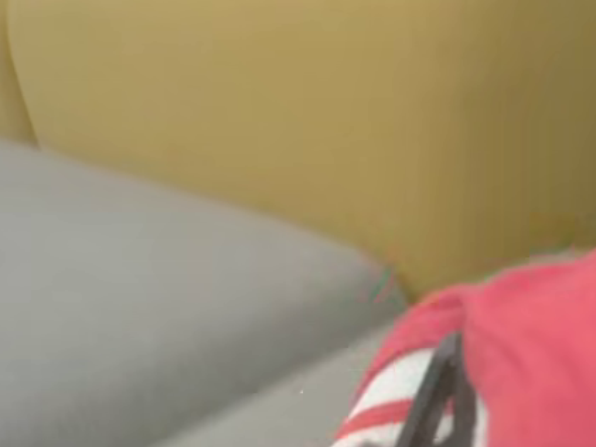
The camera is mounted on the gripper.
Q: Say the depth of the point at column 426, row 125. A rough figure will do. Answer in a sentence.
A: The depth is 68cm.
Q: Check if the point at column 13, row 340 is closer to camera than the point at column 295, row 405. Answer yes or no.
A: No
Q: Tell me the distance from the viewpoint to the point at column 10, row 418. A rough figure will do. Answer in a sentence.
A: That's 49cm.
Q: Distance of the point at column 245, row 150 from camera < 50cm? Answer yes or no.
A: No
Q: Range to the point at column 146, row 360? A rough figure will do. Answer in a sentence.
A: Its depth is about 54cm.
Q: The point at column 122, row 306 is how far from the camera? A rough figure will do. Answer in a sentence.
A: That's 60cm.
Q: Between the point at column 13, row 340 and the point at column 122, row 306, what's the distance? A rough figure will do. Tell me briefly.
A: roughly 8cm
